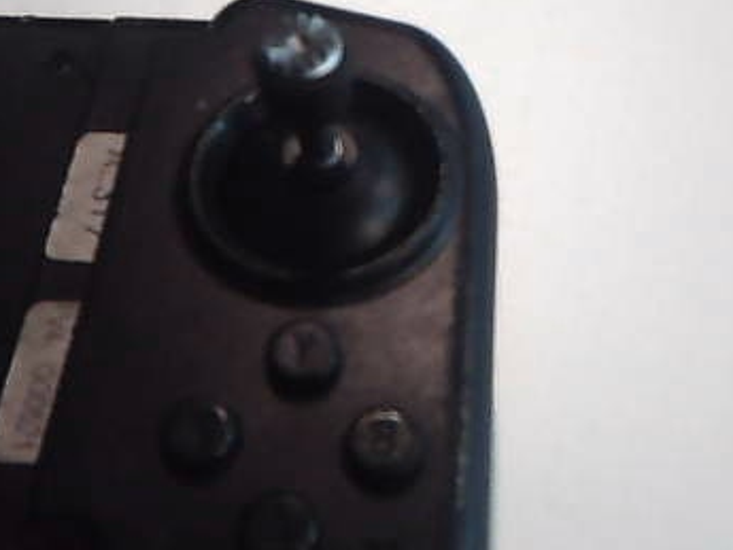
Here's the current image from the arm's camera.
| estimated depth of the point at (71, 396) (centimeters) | 9.6 |
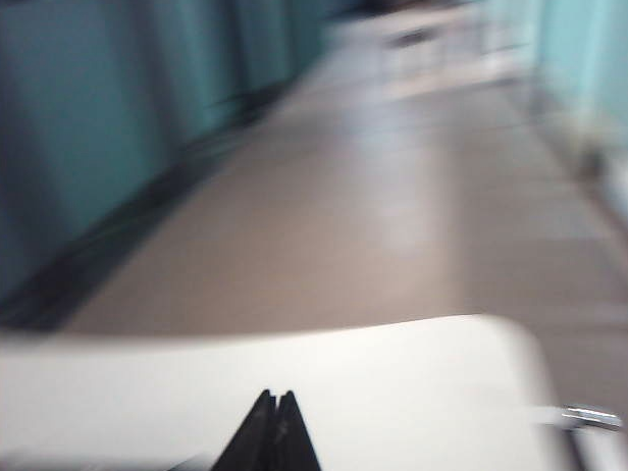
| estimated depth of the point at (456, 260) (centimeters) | 175.0 |
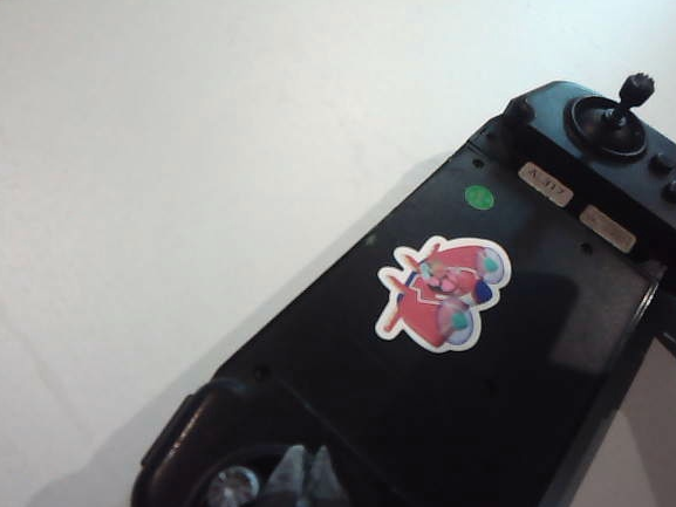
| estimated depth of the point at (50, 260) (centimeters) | 15.4 |
